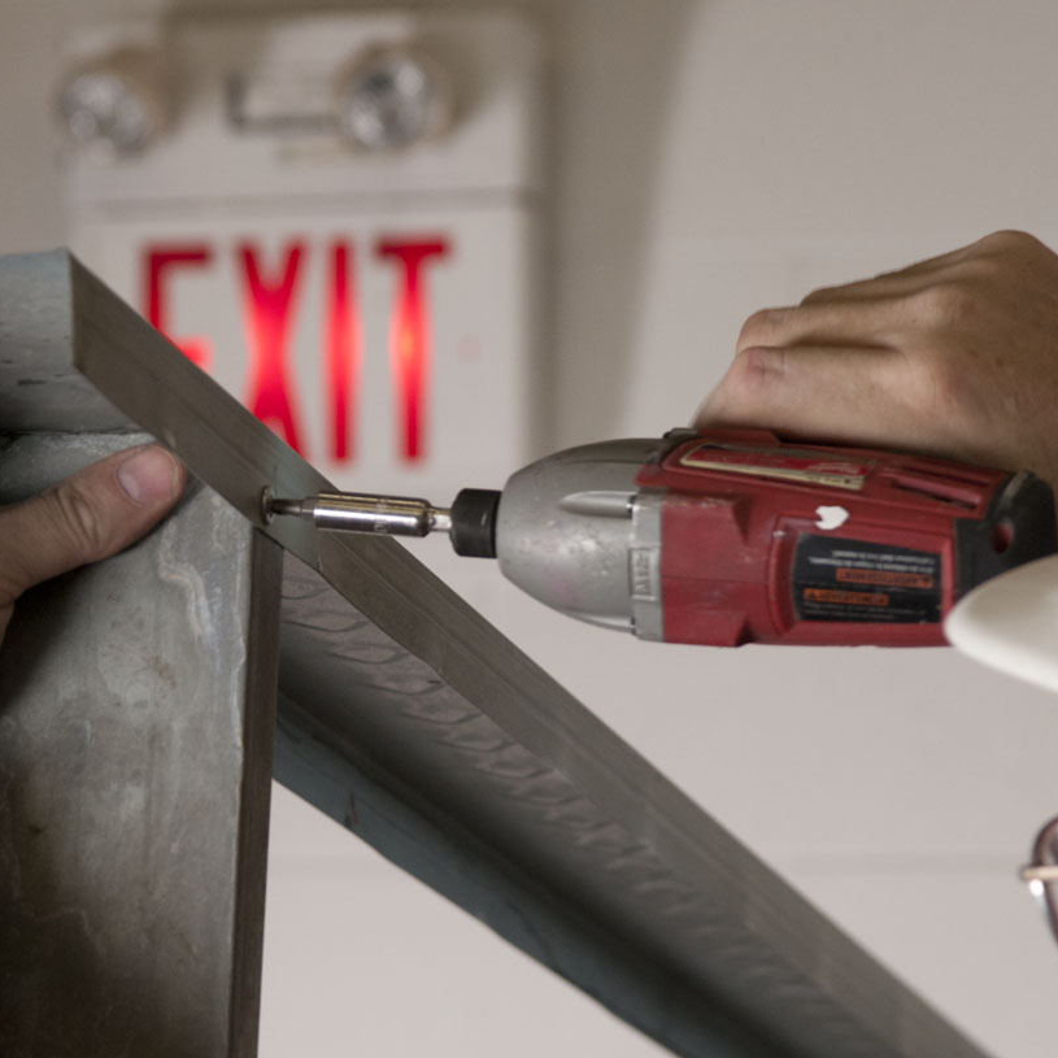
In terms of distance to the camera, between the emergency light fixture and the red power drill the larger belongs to the emergency light fixture.
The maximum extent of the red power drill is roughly 216 millimeters.
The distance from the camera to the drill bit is 635 millimeters.
